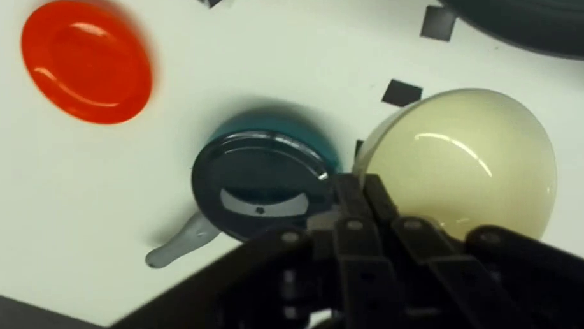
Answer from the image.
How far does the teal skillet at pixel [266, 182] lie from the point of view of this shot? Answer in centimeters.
33.8 cm.
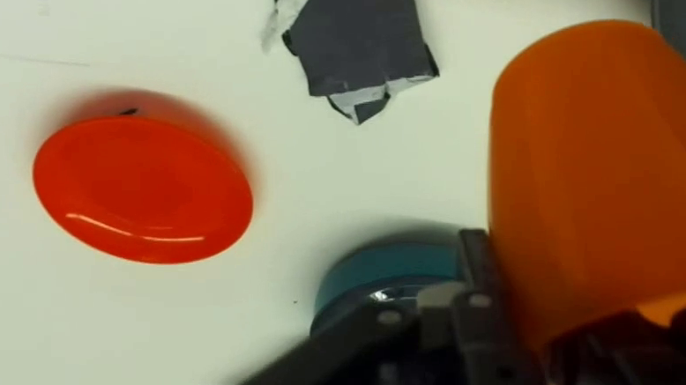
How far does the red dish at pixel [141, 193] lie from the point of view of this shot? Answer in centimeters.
30.4 cm.
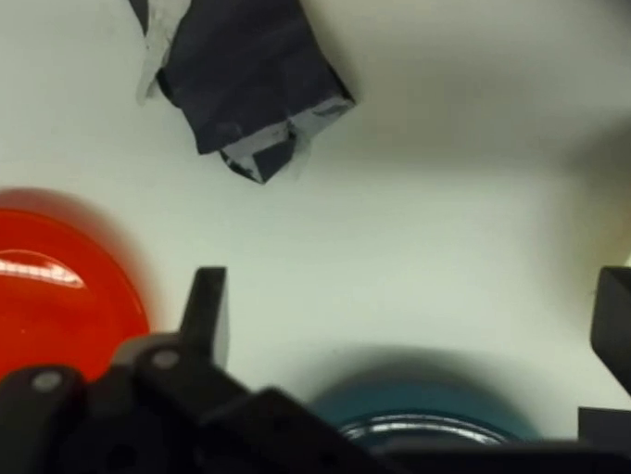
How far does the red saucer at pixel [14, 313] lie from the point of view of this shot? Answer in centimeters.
24.4 cm.
